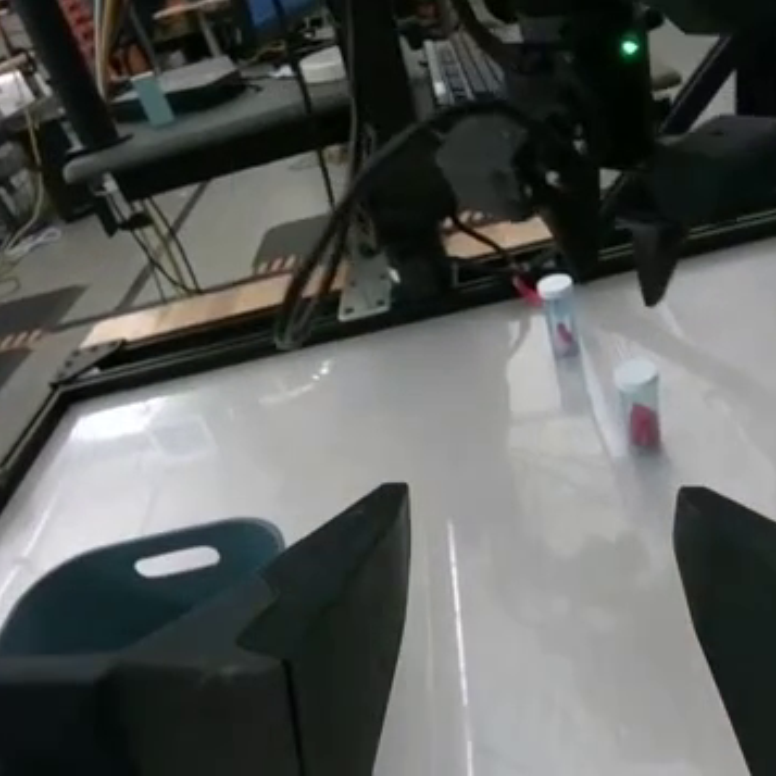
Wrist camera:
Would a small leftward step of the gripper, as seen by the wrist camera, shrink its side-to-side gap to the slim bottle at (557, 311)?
no
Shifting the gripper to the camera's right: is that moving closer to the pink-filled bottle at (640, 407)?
yes
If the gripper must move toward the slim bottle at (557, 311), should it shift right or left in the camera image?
right
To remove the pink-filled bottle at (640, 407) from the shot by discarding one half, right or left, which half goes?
right
